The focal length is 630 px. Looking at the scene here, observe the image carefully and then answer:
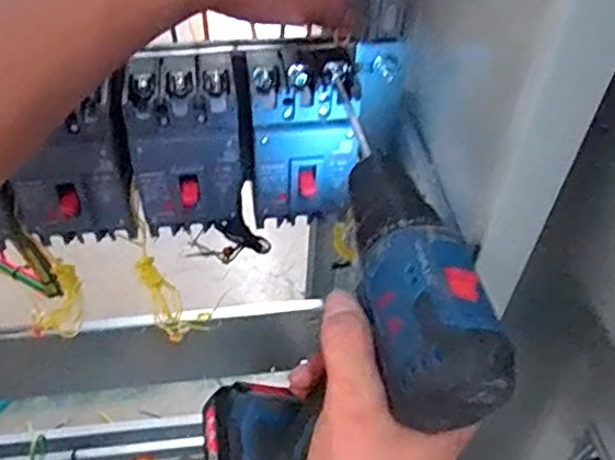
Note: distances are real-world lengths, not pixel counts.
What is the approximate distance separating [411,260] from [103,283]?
112.0 centimetres

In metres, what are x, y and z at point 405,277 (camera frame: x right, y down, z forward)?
(0.046, 0.022, 0.299)

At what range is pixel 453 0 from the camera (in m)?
0.443

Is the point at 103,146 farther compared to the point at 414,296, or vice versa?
the point at 103,146

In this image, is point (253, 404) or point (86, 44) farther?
point (253, 404)

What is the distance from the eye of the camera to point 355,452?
0.961 ft

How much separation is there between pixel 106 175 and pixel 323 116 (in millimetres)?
156

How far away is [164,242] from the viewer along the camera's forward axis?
57.29 inches

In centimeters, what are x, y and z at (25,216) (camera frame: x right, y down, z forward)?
(-20.5, -1.0, 45.0)

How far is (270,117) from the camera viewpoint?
43.2cm

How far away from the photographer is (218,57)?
447 mm

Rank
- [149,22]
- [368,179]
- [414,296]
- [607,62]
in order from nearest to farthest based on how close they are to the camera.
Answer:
[607,62], [414,296], [149,22], [368,179]

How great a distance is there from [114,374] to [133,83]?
998 mm

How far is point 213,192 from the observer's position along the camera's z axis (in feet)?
1.490

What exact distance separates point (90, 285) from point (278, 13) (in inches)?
40.90

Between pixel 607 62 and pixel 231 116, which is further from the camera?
pixel 231 116

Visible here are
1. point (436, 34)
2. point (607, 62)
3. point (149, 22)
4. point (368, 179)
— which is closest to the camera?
point (607, 62)

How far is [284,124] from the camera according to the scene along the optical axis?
433 mm

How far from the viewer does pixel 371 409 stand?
29.5cm

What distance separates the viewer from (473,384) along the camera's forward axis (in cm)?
26.3

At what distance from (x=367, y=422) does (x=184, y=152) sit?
22.5cm

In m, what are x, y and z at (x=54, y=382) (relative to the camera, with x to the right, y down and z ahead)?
(-0.505, 0.305, 1.242)
